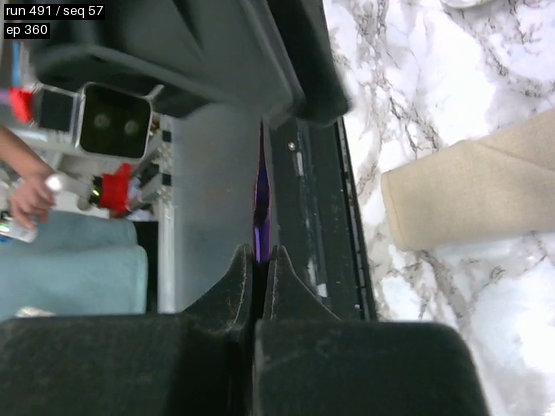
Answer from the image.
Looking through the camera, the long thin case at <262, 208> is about 11.4cm away.
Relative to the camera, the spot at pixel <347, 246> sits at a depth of 40.5cm.
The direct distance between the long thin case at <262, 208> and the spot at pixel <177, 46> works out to 5.6cm.
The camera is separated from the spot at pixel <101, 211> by 103.3cm.
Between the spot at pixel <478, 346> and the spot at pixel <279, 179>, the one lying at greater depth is the spot at pixel <279, 179>.
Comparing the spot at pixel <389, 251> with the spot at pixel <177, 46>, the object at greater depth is the spot at pixel <389, 251>.
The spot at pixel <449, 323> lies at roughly 30.5cm from the camera.
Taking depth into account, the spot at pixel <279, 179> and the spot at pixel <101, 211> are 75.8cm apart.
